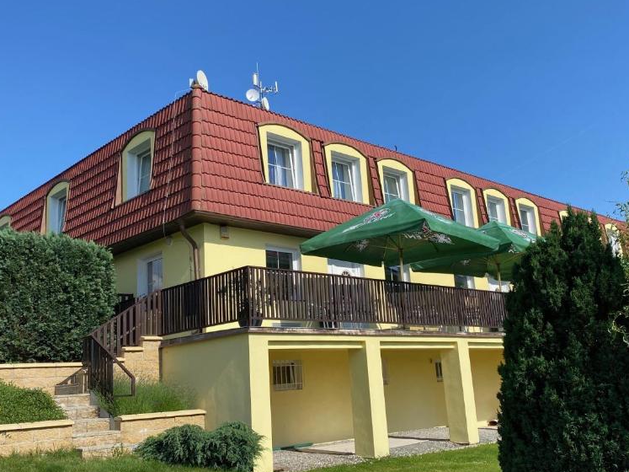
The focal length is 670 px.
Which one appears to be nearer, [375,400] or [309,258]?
[375,400]

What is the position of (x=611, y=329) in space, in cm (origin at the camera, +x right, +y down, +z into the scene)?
(259, 82, 585)

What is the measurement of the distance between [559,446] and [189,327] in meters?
7.56

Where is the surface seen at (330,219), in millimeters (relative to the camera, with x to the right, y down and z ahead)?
(376, -386, 15790)

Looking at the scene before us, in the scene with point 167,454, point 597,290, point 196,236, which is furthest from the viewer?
point 196,236

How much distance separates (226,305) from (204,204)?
113 inches

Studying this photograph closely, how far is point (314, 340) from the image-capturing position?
1135cm

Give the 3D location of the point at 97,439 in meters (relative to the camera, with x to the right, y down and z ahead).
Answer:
(-3.12, 2.92, 9.64)

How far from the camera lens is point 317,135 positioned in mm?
16431

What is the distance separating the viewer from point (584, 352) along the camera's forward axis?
19.4 ft

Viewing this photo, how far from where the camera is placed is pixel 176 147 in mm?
14529

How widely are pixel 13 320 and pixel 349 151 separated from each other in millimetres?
8787

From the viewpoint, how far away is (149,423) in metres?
10.0

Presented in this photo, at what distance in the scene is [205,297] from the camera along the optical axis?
11.7m

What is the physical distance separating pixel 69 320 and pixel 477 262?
31.6ft

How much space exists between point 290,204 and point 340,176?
2598mm

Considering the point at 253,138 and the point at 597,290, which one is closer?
the point at 597,290

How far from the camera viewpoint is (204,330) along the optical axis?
12.1 m

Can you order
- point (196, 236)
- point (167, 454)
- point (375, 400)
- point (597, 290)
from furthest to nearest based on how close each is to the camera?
point (196, 236), point (375, 400), point (167, 454), point (597, 290)

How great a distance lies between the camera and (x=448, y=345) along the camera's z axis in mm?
13737

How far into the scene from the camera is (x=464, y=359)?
13821 millimetres

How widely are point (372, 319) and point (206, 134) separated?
5.32m

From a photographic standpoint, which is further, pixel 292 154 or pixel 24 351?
pixel 292 154
